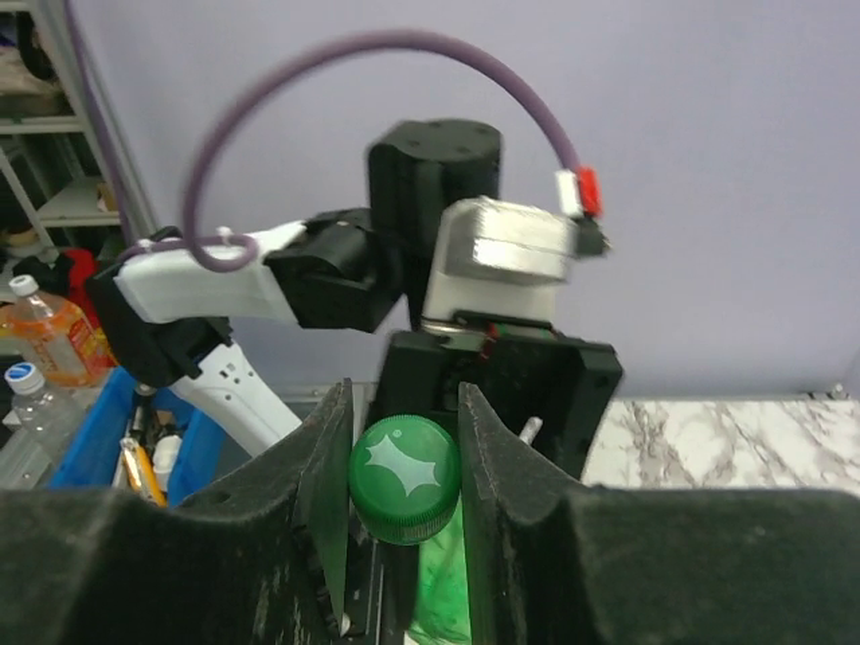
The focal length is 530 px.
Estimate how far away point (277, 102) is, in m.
0.59
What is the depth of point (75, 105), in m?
0.57
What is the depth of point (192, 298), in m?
0.41
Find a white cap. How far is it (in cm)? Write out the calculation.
Location: (24, 379)
Edges: (16, 364), (33, 392)
Size in pixels = √((33 - 16)² + (392 - 364)²) = 33 px
Real size ≈ 4.0 cm
Depth = focal length × real size / size in pixels = 530 × 4.0 / 33 = 64.2 cm
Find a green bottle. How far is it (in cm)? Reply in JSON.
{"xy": [405, 462], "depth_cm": 12.7}
